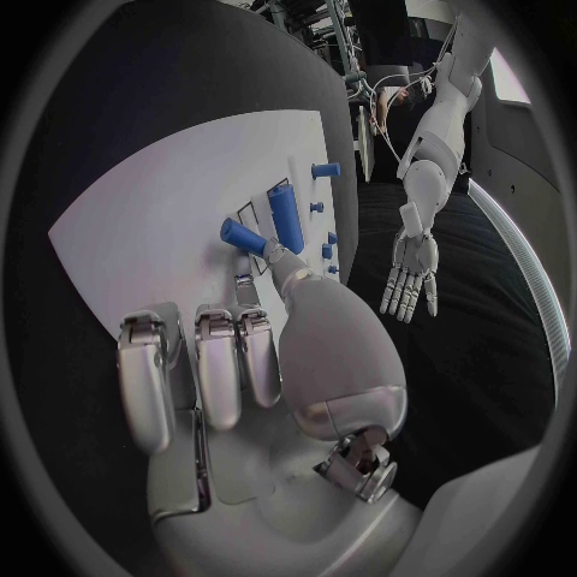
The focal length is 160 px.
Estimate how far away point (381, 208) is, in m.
1.57
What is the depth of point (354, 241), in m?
0.64
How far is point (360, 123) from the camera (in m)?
1.11
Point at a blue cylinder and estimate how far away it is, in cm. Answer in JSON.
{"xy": [283, 203], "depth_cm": 14.5}
